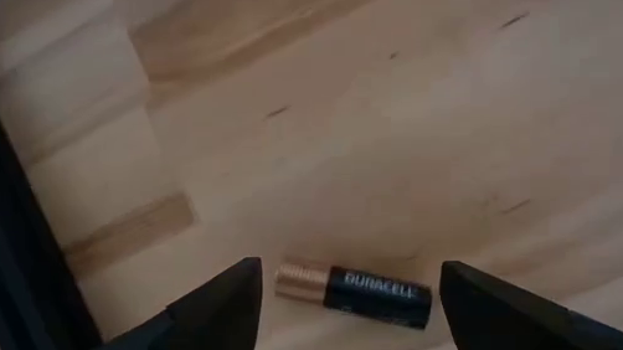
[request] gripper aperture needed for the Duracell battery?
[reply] My estimate is 1.4cm.
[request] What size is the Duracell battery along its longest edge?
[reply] around 5.0cm
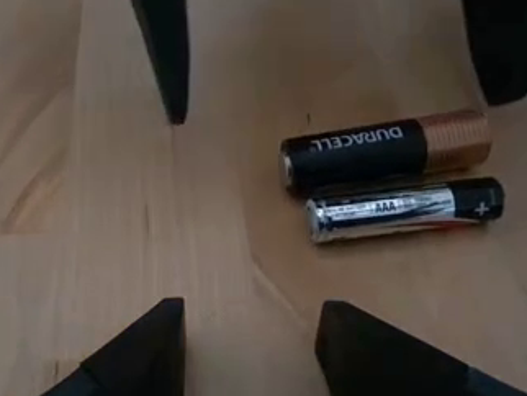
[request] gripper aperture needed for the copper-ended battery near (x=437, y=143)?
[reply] My estimate is 1.2cm.
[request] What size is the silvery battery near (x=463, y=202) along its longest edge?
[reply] around 4.3cm
